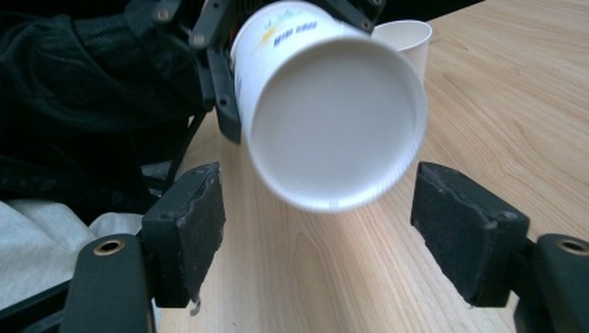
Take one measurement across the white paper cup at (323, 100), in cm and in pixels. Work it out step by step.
True size ≈ 5.2 cm
Endpoints: (273, 190), (361, 32)
Size in the image = √((361 - 273)² + (190 - 32)²) = 181 px
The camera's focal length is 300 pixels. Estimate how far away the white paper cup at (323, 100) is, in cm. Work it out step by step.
Depth = focal length · true size / size in the image = 300 · 5.2 / 181 = 8.6 cm
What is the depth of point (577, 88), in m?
0.293
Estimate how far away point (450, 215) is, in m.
0.078
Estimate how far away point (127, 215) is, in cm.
34.5
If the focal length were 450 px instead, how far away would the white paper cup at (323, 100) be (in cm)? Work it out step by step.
Depth = focal length · true size / size in the image = 450 · 5.2 / 181 = 12.9 cm
